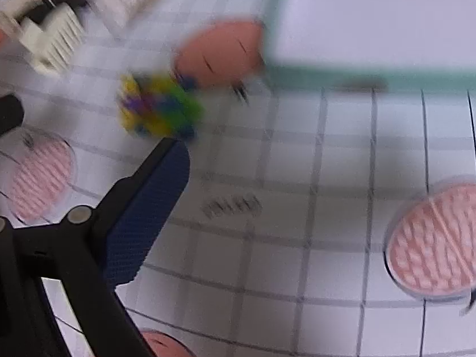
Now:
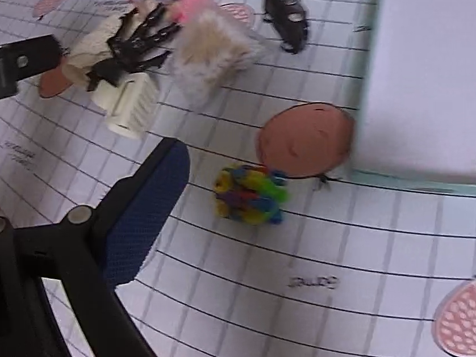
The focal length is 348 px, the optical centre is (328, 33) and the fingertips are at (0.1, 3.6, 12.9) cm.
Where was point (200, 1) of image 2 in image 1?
out of view
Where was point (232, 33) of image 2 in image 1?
out of view
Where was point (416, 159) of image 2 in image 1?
[340, 56]
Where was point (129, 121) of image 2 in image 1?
[51, 55]
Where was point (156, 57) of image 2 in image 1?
out of view
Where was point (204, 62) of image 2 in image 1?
out of view
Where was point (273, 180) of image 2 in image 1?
[186, 91]
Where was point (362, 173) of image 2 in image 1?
[277, 68]
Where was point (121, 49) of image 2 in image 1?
out of view
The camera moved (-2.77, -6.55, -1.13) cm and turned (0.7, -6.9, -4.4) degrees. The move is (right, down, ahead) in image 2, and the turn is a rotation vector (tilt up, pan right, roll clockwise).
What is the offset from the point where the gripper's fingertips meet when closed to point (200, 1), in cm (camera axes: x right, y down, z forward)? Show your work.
Match in image 1: out of view, so can't triangulate
Estimated depth ≈ 34.4 cm
Right of the camera ≈ -13.4 cm
Down from the camera ≈ -3.4 cm
From the fingertips = (right, down, depth) - fingertips = (-13.4, -3.4, 34.4) - (0.1, 3.6, 12.9) = (-13.5, -7.0, 21.5) cm
Would the fingertips close on that exact spot? no
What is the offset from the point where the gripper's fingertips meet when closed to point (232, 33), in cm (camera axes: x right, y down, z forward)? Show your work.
Match in image 1: out of view, so can't triangulate
Estimated depth ≈ 28.9 cm
Right of the camera ≈ -8.2 cm
Down from the camera ≈ -0.1 cm
From the fingertips = (right, down, depth) - fingertips = (-8.2, -0.1, 28.9) - (0.1, 3.6, 12.9) = (-8.3, -3.7, 16.0) cm
Would the fingertips close on that exact spot? no
